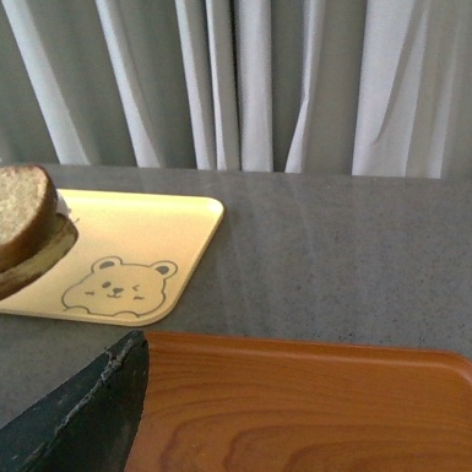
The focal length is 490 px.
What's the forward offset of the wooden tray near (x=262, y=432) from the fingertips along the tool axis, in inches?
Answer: 6.1in
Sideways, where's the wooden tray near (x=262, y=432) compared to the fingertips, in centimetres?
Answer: left: 4.2cm
